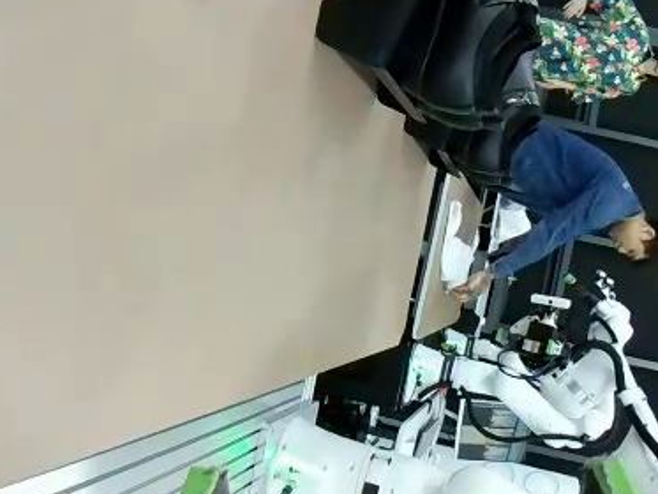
From the look of it, point (138, 172) is 352 mm from the camera.
Relative to the camera, point (447, 180) sits at a depth of 2046 mm.
In the depth comparison of point (96, 223) and point (34, 184), the closer one is point (34, 184).
The distance from the camera to point (2, 209) comes out to 260 mm.
Checking point (510, 145) against point (150, 219), the one with less depth is point (150, 219).
